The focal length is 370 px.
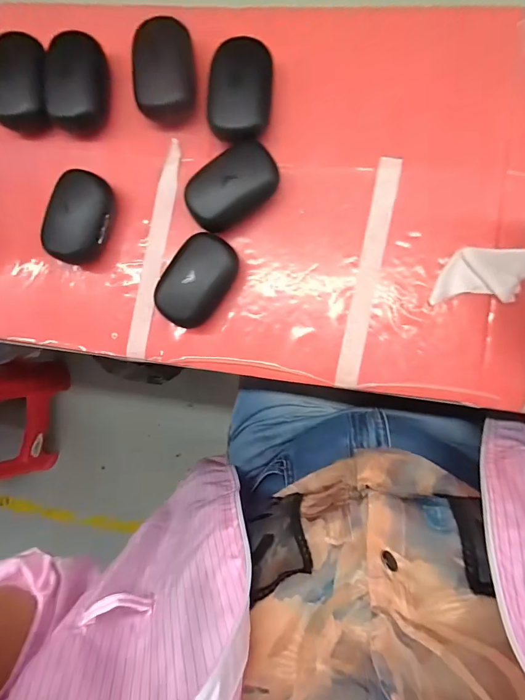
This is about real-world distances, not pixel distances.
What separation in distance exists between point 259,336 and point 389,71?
262mm

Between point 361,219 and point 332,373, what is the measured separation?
0.469ft

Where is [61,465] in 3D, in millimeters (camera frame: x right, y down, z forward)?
(-633, 364, 1152)

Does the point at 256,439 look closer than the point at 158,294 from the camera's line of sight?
No

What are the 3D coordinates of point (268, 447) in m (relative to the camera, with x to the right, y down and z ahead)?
(0.008, 0.119, 0.450)

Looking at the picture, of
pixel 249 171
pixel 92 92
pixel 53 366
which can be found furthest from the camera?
pixel 53 366

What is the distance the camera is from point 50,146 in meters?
0.375

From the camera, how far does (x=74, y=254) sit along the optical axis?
0.346 meters

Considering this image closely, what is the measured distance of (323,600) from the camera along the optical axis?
0.202 m

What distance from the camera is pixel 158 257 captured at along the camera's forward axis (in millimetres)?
359

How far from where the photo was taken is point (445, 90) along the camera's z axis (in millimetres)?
315

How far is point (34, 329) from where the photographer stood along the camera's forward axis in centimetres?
38.4

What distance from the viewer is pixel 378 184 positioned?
1.079 feet

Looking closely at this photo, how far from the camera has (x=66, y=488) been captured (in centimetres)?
115.0

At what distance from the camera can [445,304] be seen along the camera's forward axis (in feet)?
1.050

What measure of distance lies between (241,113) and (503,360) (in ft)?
1.019

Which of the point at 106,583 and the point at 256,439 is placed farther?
the point at 256,439

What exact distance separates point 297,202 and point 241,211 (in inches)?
2.16

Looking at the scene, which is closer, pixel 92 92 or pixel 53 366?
pixel 92 92

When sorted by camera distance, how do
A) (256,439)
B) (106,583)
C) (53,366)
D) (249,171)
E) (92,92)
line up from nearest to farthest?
(106,583) < (249,171) < (92,92) < (256,439) < (53,366)

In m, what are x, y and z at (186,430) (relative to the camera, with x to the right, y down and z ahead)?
(-0.245, 0.259, 1.177)

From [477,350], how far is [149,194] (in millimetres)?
337

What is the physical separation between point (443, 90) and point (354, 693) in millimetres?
421
